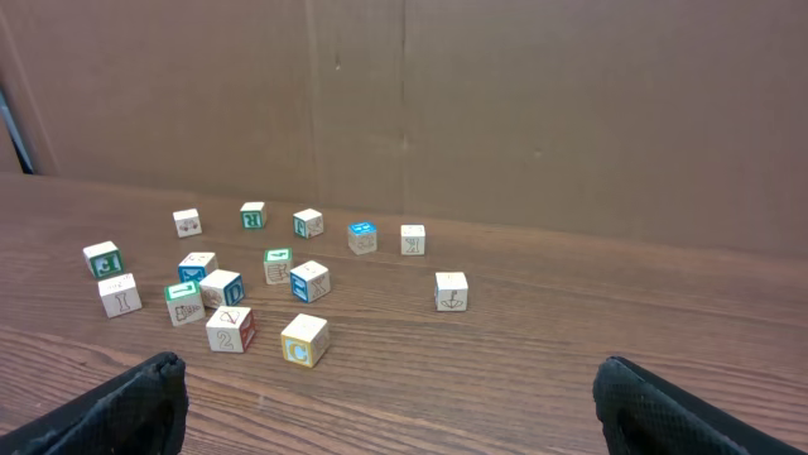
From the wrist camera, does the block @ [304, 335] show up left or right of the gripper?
left

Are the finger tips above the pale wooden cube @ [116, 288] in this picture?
no

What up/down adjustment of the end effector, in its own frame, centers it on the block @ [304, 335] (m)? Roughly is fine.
down: 0.15

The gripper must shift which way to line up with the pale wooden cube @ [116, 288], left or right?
left

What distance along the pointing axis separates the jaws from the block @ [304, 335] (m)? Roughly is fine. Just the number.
0.20

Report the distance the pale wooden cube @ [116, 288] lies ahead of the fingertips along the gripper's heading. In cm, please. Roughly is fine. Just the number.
27

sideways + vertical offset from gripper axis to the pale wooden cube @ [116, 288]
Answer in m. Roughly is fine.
left: 0.28 / down: 0.15

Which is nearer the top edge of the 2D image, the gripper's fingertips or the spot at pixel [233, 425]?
the gripper's fingertips

